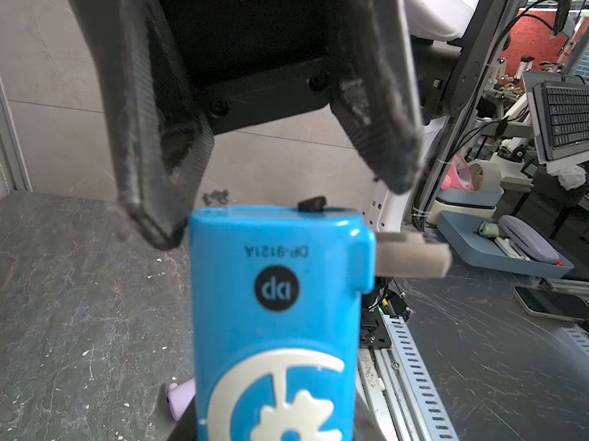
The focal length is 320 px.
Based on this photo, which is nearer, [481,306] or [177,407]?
[177,407]

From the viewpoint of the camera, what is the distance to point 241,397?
0.061 m

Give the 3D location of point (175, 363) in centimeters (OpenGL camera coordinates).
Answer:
(-17.2, -19.2, -43.8)

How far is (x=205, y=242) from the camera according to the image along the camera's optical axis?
0.060 m

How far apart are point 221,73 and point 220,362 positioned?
3.73 inches

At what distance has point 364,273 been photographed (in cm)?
6.4

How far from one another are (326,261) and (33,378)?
50.3 centimetres

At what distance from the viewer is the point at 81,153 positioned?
0.729 metres

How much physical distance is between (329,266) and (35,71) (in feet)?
2.809

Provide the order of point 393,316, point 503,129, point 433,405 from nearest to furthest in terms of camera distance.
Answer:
point 433,405 → point 393,316 → point 503,129

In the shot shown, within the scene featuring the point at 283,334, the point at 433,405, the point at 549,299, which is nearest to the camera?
the point at 283,334

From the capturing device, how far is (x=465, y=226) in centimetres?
88.4

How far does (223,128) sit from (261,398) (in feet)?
0.328

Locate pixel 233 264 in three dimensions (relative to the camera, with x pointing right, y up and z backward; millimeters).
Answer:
(-12, -8, -59)

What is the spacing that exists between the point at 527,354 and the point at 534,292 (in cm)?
19.3

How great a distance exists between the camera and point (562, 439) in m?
0.458

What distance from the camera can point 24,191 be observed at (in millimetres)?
715

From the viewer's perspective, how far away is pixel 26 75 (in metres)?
0.641

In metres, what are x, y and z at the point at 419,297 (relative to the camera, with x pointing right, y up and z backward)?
(0.250, -0.147, -0.652)

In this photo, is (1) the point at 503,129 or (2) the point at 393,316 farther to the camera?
(1) the point at 503,129

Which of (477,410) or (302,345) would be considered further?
(477,410)

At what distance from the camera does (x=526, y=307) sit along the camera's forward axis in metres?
0.678

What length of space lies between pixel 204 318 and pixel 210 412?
1.9 centimetres
